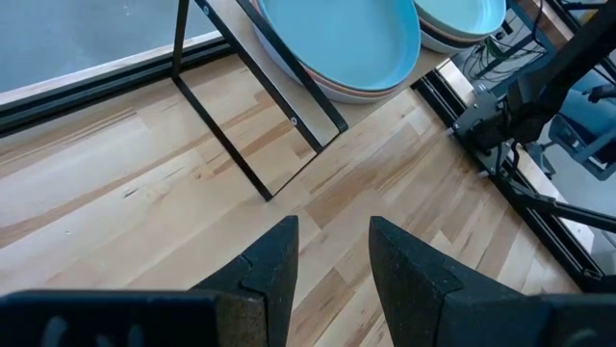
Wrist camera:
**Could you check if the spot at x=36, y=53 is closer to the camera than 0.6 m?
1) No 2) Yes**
1)

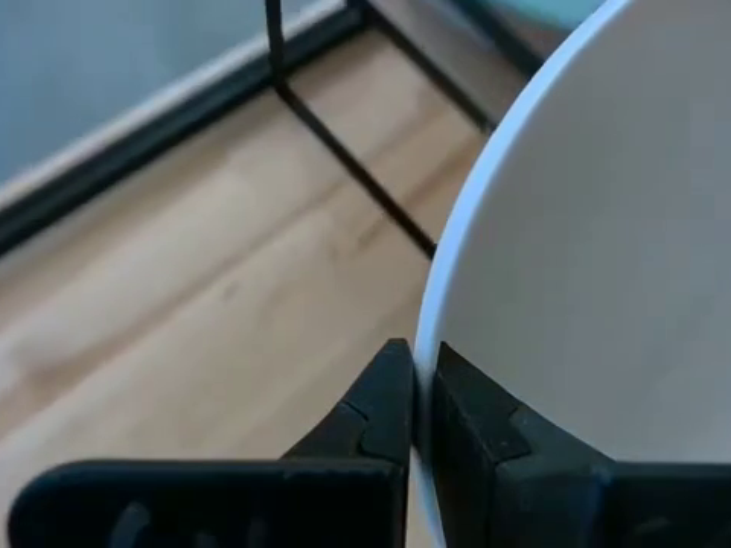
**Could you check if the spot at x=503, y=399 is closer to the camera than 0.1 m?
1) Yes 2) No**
1)

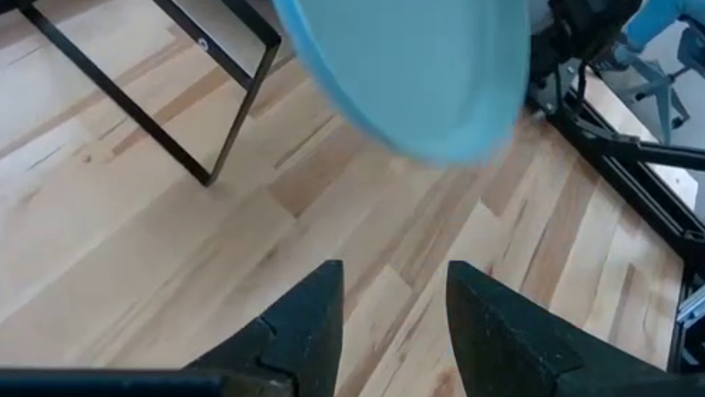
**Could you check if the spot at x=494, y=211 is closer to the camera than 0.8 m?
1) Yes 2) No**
1)

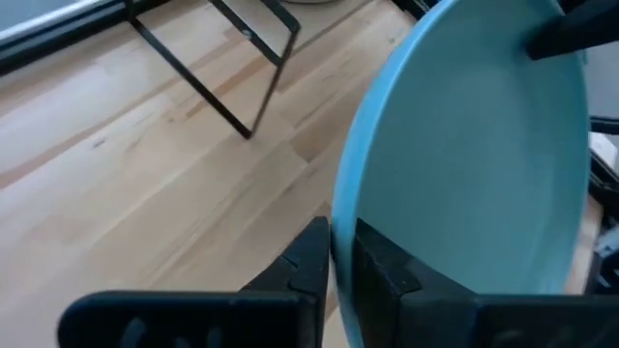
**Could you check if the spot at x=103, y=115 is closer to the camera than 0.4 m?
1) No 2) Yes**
2)

